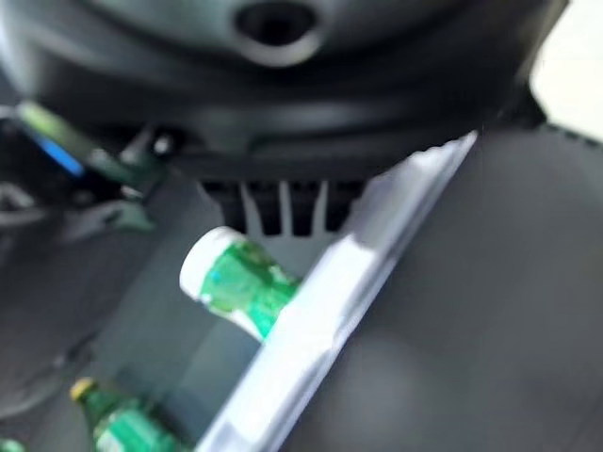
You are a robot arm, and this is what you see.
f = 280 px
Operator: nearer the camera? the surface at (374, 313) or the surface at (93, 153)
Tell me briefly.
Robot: The surface at (93, 153) is closest.
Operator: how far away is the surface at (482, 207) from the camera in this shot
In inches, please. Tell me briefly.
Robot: Roughly 6.2 inches.
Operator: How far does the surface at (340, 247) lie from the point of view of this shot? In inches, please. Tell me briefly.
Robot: About 3.9 inches from the camera.
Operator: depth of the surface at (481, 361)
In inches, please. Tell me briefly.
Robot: Approximately 5.4 inches.
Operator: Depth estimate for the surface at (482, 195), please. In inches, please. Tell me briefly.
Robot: About 6.3 inches from the camera.
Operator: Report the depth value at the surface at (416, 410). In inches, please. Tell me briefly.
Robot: Depth: 5.3 inches.
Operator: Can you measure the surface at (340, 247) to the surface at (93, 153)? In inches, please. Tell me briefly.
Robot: roughly 3.5 inches
